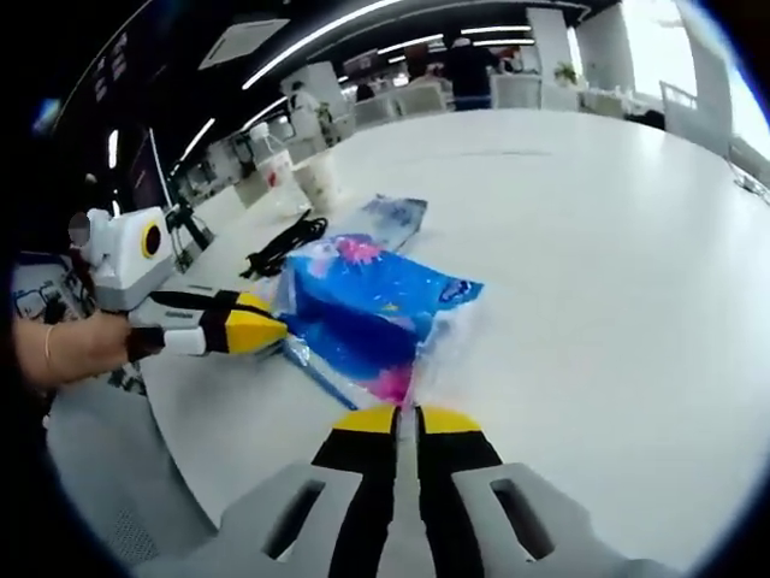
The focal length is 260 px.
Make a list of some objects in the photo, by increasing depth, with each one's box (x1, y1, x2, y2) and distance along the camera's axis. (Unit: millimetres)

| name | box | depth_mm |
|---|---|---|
| black cable bundle | [241, 210, 328, 279] | 270 |
| white paper cup | [294, 151, 339, 212] | 317 |
| clear plastic bottle | [249, 123, 310, 216] | 331 |
| white chair | [393, 82, 448, 117] | 1938 |
| white chair | [353, 94, 396, 131] | 2224 |
| green potted plant | [316, 101, 342, 148] | 3021 |

